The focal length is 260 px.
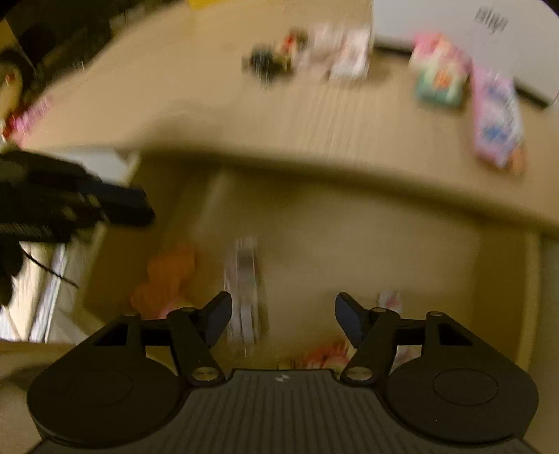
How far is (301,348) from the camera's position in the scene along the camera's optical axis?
207 mm

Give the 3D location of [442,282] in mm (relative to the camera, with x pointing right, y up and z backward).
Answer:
(141, -36, -201)

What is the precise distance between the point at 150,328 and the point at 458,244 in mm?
249

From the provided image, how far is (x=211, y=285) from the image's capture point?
0.234 metres

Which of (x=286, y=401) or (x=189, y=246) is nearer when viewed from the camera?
(x=286, y=401)

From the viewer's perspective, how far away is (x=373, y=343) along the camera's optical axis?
0.071m

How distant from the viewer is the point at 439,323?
7.6cm

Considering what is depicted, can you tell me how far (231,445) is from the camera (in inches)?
1.40

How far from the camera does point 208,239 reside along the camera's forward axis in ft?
0.816

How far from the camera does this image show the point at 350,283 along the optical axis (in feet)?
0.709

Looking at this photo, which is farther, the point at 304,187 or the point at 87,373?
the point at 304,187

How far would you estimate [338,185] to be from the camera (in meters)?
0.244

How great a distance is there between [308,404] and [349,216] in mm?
203

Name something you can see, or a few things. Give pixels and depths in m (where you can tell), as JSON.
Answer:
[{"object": "clear packet", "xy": [244, 286]}, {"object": "drawer", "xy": [367, 244], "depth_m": 0.223}]

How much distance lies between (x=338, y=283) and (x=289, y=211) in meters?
0.081

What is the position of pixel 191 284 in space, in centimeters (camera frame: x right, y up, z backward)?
(-9.0, -4.1, -23.7)

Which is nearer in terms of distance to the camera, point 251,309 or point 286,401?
point 286,401

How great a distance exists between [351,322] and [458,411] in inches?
2.66
